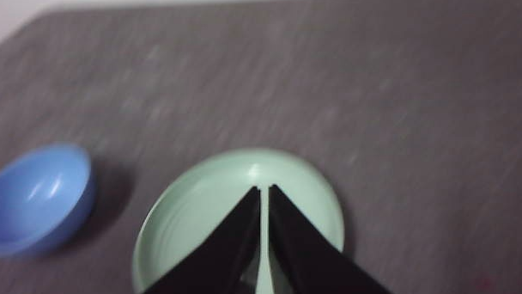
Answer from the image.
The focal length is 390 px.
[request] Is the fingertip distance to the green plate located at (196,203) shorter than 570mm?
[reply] Yes
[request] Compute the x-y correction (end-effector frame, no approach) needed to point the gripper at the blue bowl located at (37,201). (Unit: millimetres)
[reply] Left by 271mm, down by 205mm
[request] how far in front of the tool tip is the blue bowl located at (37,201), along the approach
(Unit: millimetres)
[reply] 291mm
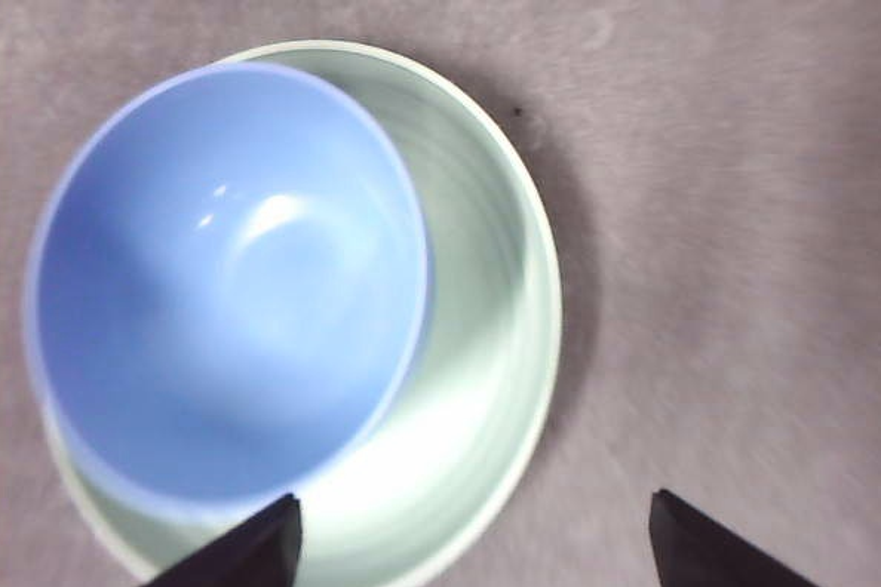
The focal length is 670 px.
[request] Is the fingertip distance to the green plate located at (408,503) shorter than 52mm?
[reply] No
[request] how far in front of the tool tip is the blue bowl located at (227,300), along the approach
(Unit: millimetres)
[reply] 155mm
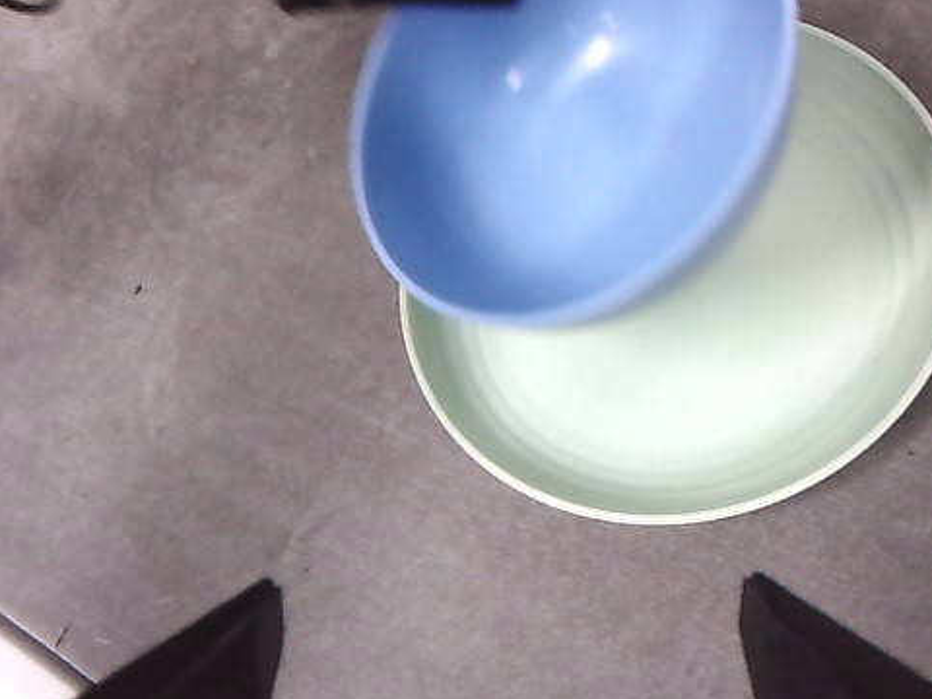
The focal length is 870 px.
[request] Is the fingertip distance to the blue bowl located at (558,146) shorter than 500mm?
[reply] Yes
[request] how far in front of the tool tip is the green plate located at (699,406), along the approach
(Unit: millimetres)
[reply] 189mm
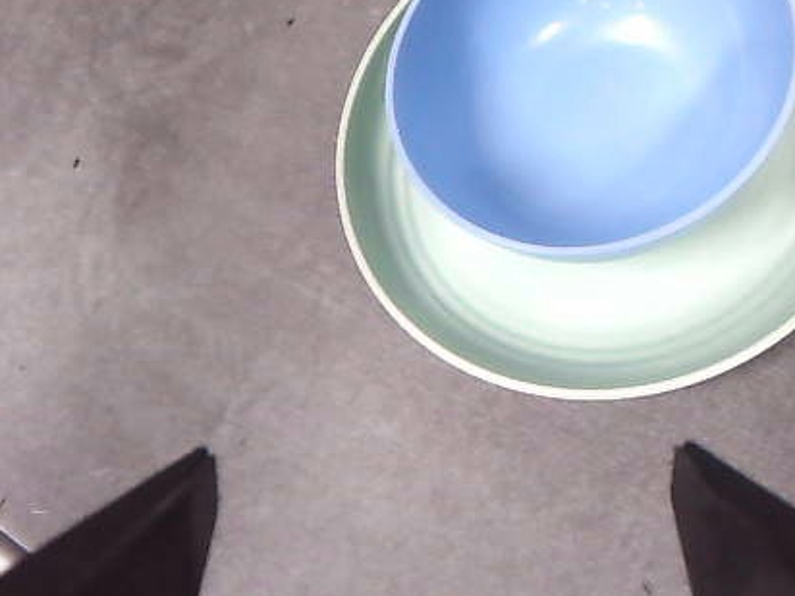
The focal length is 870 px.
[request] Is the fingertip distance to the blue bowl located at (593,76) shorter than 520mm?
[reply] Yes
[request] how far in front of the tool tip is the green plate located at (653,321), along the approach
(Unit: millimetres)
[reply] 177mm
